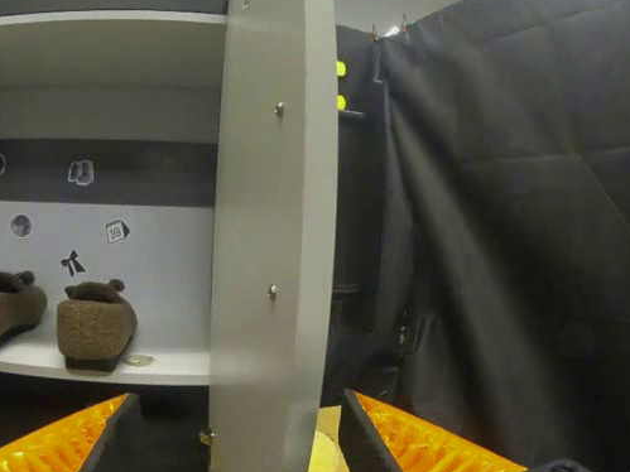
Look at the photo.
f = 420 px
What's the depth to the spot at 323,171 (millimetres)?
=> 161 millimetres
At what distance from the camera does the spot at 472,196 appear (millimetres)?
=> 1029 millimetres
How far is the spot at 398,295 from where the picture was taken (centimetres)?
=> 125.1 centimetres
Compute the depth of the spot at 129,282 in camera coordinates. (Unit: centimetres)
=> 60.3 centimetres
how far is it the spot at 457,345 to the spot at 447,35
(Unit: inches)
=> 40.4 inches
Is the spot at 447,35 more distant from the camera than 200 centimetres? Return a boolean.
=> false
